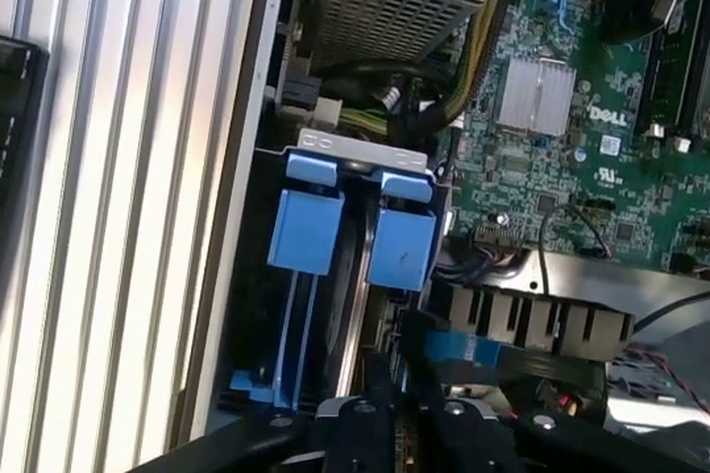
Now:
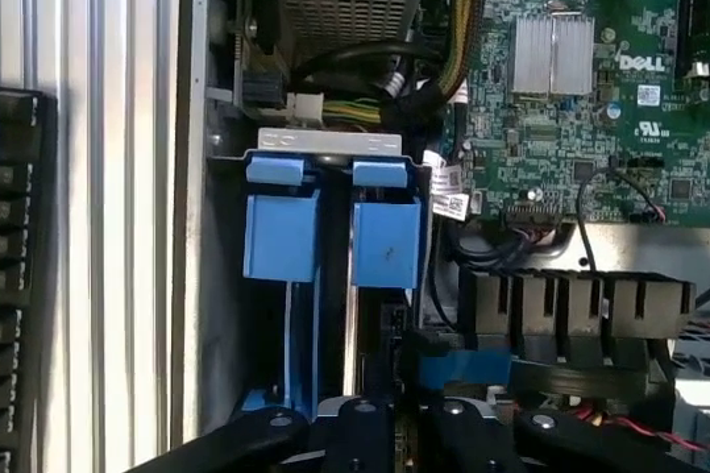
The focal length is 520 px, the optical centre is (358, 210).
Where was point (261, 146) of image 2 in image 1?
[301, 145]
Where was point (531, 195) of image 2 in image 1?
[500, 219]
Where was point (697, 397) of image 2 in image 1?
[623, 414]
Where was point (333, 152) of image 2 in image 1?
[364, 160]
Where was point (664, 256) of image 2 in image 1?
[602, 289]
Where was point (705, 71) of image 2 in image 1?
[660, 133]
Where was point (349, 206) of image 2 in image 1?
[367, 210]
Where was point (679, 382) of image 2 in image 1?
[610, 400]
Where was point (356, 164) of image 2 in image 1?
[385, 174]
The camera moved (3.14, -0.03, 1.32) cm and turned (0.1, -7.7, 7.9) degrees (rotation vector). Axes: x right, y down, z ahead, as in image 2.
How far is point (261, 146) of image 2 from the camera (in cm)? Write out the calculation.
Match in image 1: (301, 145)
Lens distortion: small
Corrected for the turn = (301, 145) rotated by (-0.1, 7.7, -7.9) degrees = (363, 150)
Disparity in x = 363 - 261 = 102 px
Pixels from centre = 363 - 358 = 5 px
Depth = (focal length · move right - pixels from centre · move ahead) / disparity = (520 · 3.14 - 5 · 1.32) / 102 = (1632.8 - 6.6) / 102 = 1626.2 / 102 = 15.9 cm
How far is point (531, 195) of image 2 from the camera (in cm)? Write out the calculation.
Match in image 1: (500, 219)
Lens distortion: small
Corrected for the turn = (500, 219) rotated by (-0.1, 7.7, -7.9) degrees = (578, 195)
Disparity in x = 578 - 531 = 47 px
Pixels from centre = 578 - 358 = 220 px
Depth = (focal length · move right - pixels from centre · move ahead) / disparity = (520 · 3.14 - 220 · 1.32) / 47 = (1632.8 - 290.4) / 47 = 1342.4 / 47 = 28.6 cm
